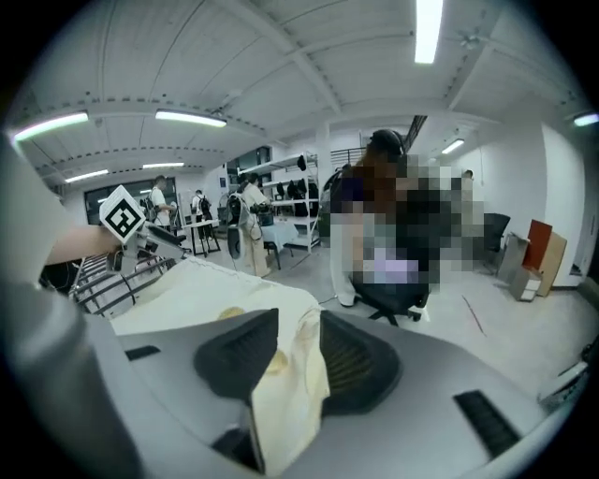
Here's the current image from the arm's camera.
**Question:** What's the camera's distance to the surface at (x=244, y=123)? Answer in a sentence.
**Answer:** The picture puts the surface at (x=244, y=123) at a depth of 2.49m.

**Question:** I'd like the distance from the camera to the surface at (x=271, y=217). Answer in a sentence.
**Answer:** In camera coordinates, the surface at (x=271, y=217) has a depth of 2.31m.

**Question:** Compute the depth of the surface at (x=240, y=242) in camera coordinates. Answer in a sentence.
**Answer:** The z-distance from the camera to the surface at (x=240, y=242) is 1.78m.

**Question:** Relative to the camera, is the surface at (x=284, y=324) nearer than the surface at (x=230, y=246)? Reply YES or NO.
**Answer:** YES

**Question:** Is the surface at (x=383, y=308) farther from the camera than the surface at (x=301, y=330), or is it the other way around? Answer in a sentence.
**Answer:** When the surface at (x=383, y=308) and the surface at (x=301, y=330) are compared by camera distance, the farther is the surface at (x=383, y=308).

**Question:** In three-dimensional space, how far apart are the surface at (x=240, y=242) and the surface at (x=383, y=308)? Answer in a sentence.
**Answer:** As the crow flies, the surface at (x=240, y=242) to the surface at (x=383, y=308) is 1.72m.

